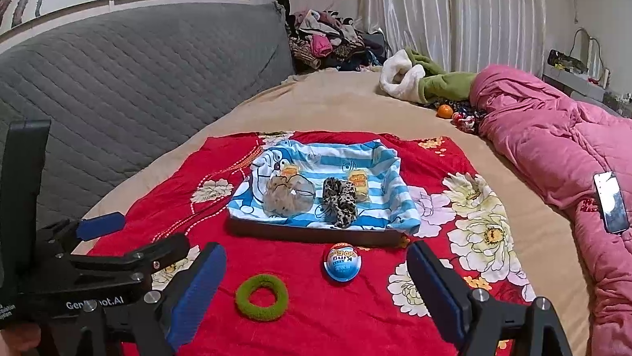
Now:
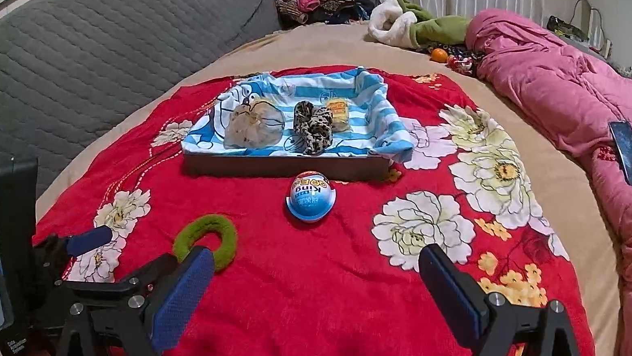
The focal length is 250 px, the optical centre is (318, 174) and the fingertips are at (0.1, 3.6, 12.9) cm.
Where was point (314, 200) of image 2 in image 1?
[347, 267]
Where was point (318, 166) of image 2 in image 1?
[347, 237]
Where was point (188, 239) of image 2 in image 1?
[248, 294]
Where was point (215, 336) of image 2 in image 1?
out of view
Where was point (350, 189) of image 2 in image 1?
[371, 256]
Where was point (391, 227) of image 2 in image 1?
[401, 284]
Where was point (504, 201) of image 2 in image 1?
[489, 261]
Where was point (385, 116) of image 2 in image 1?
[399, 193]
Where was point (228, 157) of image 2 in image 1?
[271, 225]
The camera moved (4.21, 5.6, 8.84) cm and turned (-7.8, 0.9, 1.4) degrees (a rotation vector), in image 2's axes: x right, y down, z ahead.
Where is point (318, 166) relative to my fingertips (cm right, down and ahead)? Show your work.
Match in image 1: (347, 237)
Lens distortion: small
Without the rotation = (347, 237) rotated by (7.8, -0.9, -1.4) degrees = (343, 201)
Disparity in y = 201 - 166 = 35 px
Pixels from centre = 201 - 174 = 27 px
Depth = (focal length * move down - pixels from centre * move ahead) / disparity = (250 * 5.6 - 27 * 8.84) / 35 = (1400 - 238.68) / 35 = 1161.32 / 35 = 33.2 cm
Right of the camera = (x - centre x) * depth / focal length = (318 - 318) * 33.2 / 250 = 0.0 cm
Down from the camera = (y - centre y) * depth / focal length = (166 - 174) * 33.2 / 250 = -1.1 cm
From the fingertips = (right, down, depth) - fingertips = (0.0, -1.1, 33.2) - (0.1, 3.6, 12.9) = (-0.1, -4.7, 20.3) cm
Between the fingers? no
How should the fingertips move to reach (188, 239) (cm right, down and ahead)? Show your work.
Match in image 1: (248, 294)
Lens distortion: too large to triangulate
Depth by eye ≈ 24.3 cm
Right of the camera ≈ -14.4 cm
Down from the camera ≈ 7.2 cm
From the fingertips = (right, down, depth) - fingertips = (-14.4, 7.2, 24.3) - (0.1, 3.6, 12.9) = (-14.5, 3.6, 11.4) cm
Between the fingers? no
